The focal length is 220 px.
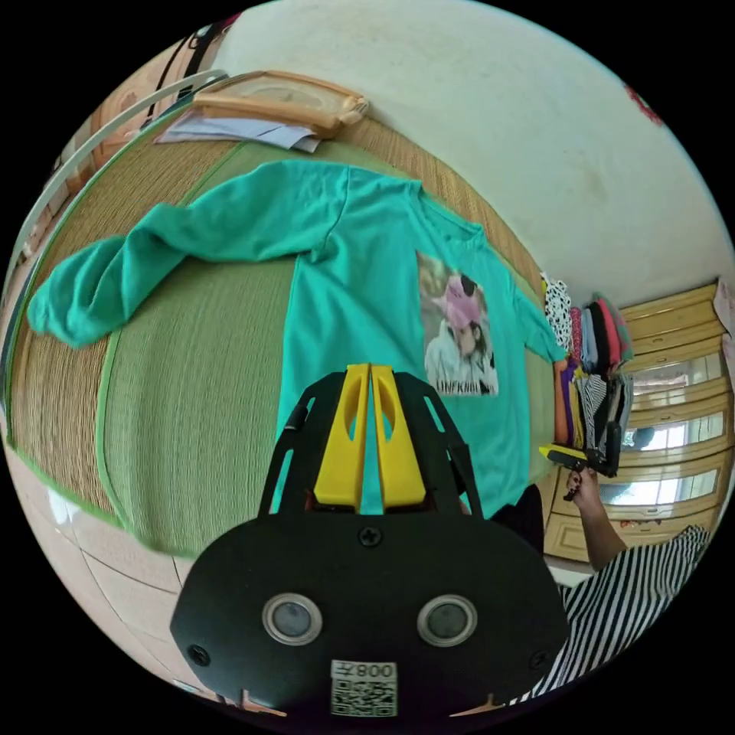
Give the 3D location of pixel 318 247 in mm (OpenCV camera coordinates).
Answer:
(-82, -191, 288)

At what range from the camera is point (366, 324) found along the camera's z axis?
30.6 centimetres

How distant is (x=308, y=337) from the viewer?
26.6 cm

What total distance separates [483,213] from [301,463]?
1.046 m

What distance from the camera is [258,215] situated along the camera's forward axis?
249 mm

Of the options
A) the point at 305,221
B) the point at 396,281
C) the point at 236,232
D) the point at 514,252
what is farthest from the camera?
the point at 514,252

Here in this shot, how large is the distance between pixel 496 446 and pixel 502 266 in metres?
0.609

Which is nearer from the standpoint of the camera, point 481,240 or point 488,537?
point 488,537

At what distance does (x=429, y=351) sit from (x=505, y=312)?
400 millimetres

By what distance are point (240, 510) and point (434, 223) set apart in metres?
0.701

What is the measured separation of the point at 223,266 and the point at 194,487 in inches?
11.17

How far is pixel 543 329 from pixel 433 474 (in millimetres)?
982

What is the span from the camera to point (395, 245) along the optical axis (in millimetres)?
389

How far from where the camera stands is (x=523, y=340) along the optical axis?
633mm

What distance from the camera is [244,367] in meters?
0.238

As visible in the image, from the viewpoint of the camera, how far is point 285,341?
0.839ft

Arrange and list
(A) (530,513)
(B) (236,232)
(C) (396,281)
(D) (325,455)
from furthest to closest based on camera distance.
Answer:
1. (A) (530,513)
2. (C) (396,281)
3. (B) (236,232)
4. (D) (325,455)

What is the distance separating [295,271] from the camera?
11.04 inches

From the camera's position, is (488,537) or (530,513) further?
(530,513)

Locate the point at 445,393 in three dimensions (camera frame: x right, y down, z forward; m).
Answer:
(0.138, 0.036, 0.397)

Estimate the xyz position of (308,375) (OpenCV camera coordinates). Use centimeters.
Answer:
(-7.9, 0.2, 25.8)

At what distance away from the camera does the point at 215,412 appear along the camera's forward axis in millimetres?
212
